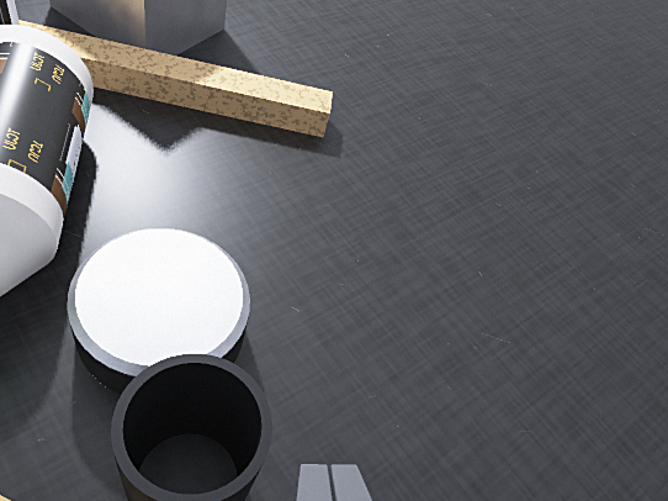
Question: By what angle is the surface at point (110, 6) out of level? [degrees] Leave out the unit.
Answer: 90

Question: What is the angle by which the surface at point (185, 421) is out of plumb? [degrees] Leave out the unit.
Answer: 2

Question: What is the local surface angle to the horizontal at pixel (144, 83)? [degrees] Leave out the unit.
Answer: 90

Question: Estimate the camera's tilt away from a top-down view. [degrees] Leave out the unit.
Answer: 40

